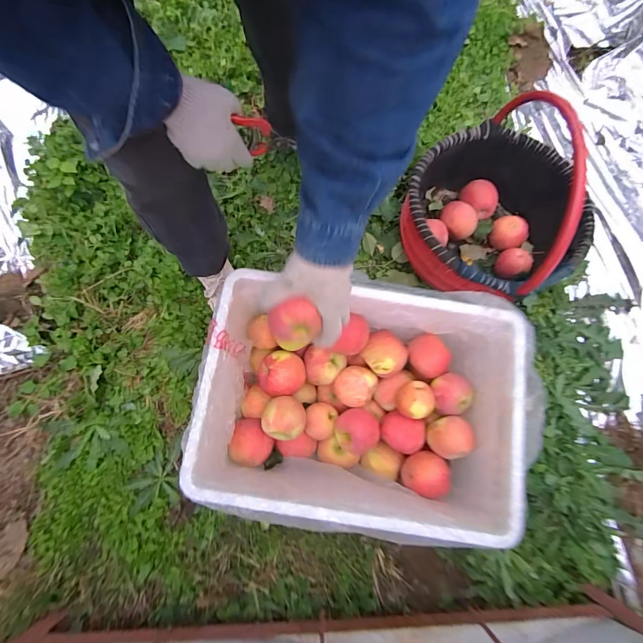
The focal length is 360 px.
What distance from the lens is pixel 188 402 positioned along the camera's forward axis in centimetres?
78.8

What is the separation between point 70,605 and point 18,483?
268 millimetres

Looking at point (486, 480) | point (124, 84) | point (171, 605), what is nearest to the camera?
point (124, 84)

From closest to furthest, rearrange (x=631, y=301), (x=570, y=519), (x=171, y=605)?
(x=171, y=605)
(x=570, y=519)
(x=631, y=301)

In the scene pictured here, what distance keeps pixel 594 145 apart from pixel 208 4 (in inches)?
46.21

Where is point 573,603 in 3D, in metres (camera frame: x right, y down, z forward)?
(0.490, 0.548, 0.690)

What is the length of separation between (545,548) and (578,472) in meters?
0.176

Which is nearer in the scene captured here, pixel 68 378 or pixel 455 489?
pixel 455 489

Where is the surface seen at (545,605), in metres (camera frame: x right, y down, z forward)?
(0.441, 0.558, 0.699)

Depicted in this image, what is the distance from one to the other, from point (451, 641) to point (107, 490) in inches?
28.82

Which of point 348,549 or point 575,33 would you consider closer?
point 348,549

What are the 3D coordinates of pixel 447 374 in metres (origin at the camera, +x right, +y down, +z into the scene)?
(0.238, 0.100, 0.670)

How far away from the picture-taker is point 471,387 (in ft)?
2.112

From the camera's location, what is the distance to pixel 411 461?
0.643m

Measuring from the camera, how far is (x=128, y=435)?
0.760 m

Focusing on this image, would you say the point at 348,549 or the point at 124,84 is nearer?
the point at 124,84

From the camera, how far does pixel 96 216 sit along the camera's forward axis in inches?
32.75

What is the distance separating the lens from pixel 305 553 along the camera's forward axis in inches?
28.51

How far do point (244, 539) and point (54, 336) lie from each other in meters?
0.601

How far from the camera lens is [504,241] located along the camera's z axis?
0.859 meters

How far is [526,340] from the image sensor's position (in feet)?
1.867

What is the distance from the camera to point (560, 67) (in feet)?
3.645

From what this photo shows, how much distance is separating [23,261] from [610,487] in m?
1.436
